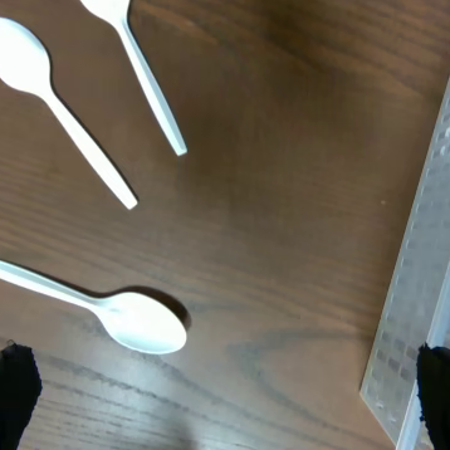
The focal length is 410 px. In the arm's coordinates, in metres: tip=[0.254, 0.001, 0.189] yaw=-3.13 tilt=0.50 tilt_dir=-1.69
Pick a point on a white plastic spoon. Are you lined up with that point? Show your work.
White plastic spoon: pixel (115, 18)
Spot straight below the gripper: (202, 281)
Gap right in the image ~ -0.065 m
Gap up in the image ~ 0.187 m
Image right, in the arm's axes = (cos(yaw), sin(yaw)) = (cos(-3.13), sin(-3.13)) = (-1.000, -0.012)
Image up, in the arm's axes = (-sin(yaw), cos(yaw)) = (0.012, -1.000)
Move = gap right * image right + gap up * image up = -0.065 * (-1.000, -0.012) + 0.187 * (0.012, -1.000) = (0.067, -0.186) m
Goal = tip + move = (0.254, 0.001) + (0.067, -0.186) = (0.321, -0.185) m
Distance to move = sqrt(0.067**2 + (-0.186)**2) = 0.198 m
Lined up (within 0.02 m)? 0.198 >= 0.02, so no
